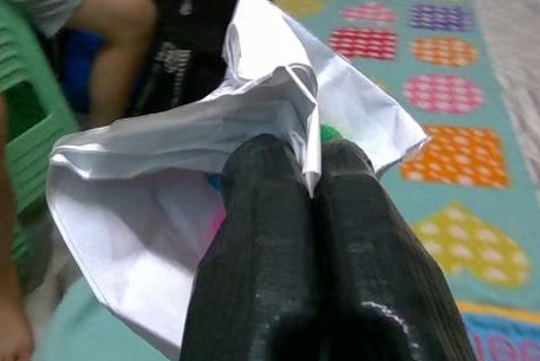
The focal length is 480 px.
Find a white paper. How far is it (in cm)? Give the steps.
Position in the image: (135, 206)
Edges: (85, 277), (339, 56)
Size in the image = sqrt((339 - 85)**2 + (277 - 56)**2) = 337 px
True size ~ 8.5 cm
Depth = focal length * true size / size in the image = 480 * 8.5 / 337 = 12.1 cm
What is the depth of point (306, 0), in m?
1.08
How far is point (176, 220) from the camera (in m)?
0.12
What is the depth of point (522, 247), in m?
0.48
